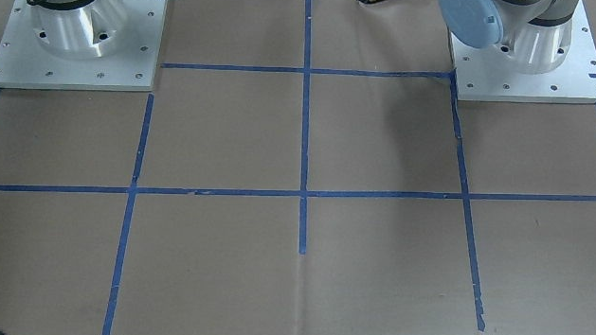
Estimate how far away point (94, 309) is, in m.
0.865
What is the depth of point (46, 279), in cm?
88.1
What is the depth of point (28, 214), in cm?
93.5
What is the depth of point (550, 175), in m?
1.006
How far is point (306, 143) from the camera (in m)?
1.016
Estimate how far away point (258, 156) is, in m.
0.998
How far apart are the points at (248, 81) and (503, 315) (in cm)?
55.2
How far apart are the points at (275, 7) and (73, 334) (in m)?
0.658
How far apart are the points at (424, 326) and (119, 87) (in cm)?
61.3
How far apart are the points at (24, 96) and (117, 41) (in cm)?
16.9
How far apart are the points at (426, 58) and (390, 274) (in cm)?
42.0
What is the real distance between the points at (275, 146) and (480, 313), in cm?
39.9
